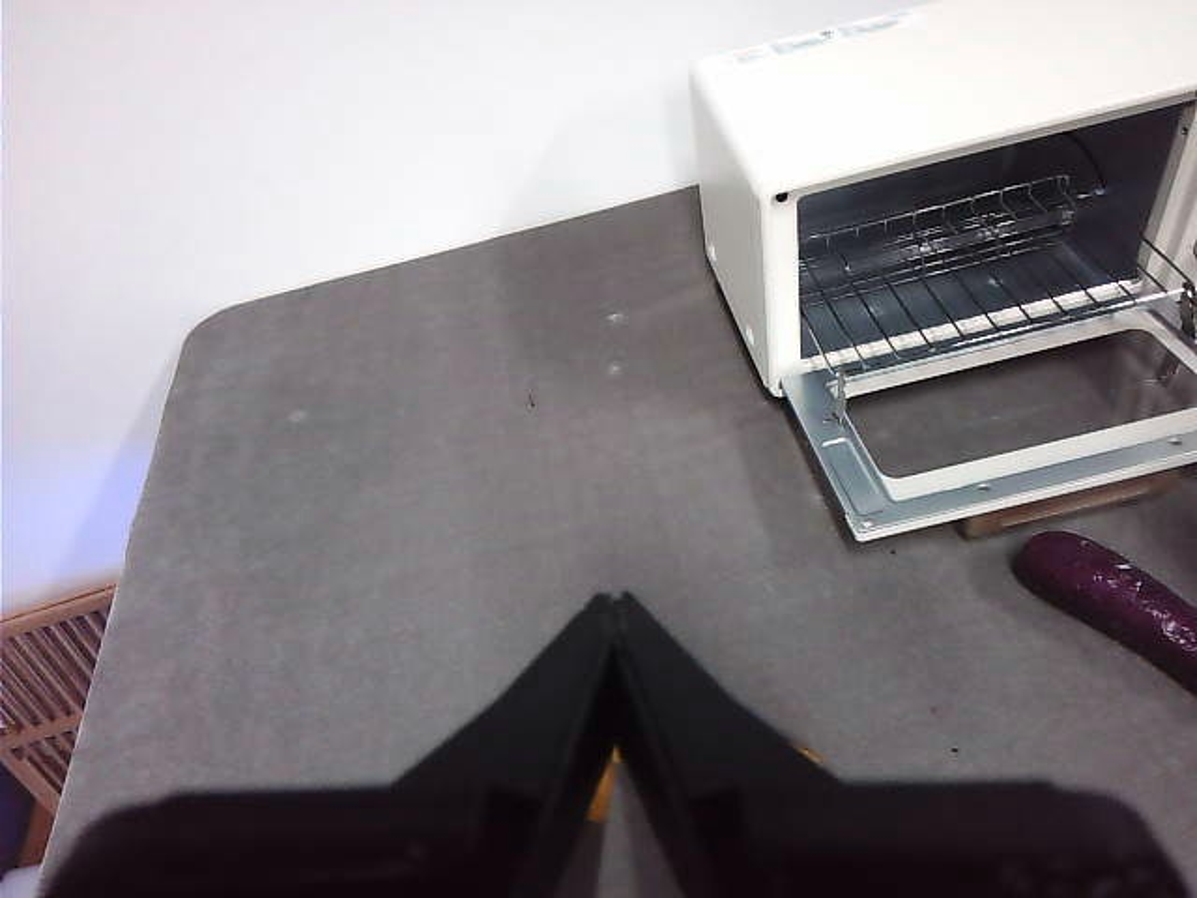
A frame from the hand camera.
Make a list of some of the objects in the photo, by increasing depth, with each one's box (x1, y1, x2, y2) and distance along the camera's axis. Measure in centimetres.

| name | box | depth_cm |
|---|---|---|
| purple eggplant | [1012, 531, 1197, 694] | 48.4 |
| white toaster oven | [692, 0, 1197, 541] | 71.7 |
| brown slatted basket | [0, 587, 114, 814] | 106.4 |

